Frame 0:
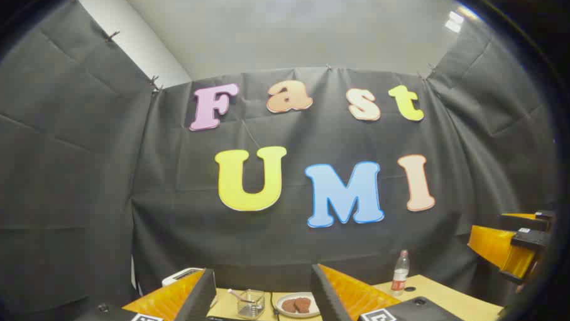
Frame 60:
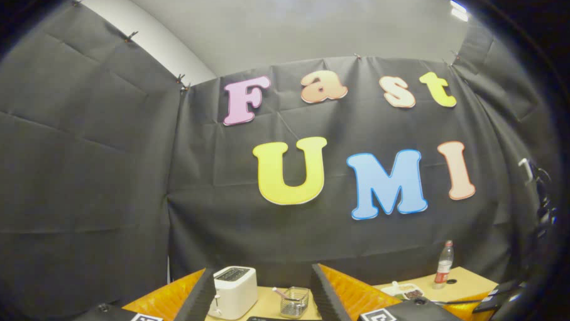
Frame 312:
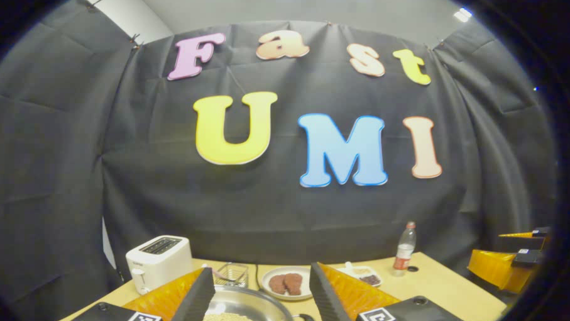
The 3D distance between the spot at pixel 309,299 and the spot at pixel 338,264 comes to 26.8 centimetres.
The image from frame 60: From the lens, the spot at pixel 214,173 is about 100.8 centimetres away.
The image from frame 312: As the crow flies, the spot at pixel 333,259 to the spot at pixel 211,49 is 108.8 centimetres.
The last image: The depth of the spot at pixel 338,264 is 66.1 centimetres.
